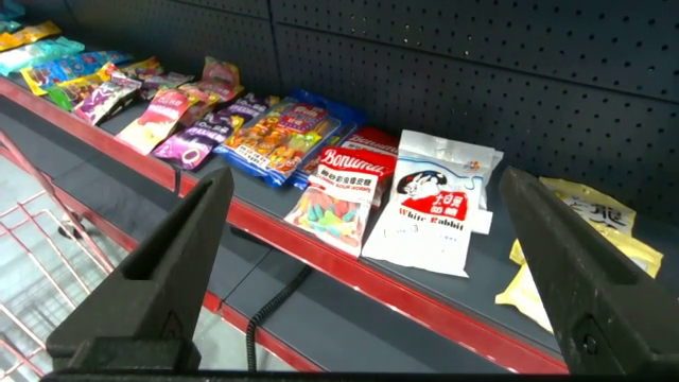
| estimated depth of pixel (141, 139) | 67.4 cm |
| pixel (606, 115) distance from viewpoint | 48.0 cm |
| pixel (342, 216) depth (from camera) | 50.6 cm |
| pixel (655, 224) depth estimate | 52.1 cm |
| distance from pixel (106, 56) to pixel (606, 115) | 113.4 cm |
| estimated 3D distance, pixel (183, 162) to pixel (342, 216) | 31.4 cm |
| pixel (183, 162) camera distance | 61.5 cm |
